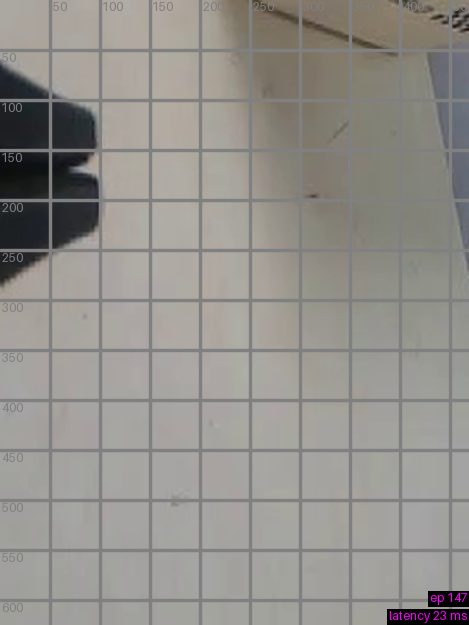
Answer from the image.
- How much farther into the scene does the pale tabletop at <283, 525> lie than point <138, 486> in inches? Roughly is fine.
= 3
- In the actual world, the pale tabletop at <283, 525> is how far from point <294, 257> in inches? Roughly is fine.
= 5
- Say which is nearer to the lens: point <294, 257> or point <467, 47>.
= point <294, 257>
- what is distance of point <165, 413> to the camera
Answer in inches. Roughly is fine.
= 17
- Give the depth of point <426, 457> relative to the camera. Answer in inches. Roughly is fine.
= 23
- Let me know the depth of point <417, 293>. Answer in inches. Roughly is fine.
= 24
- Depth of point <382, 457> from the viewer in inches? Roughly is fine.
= 22
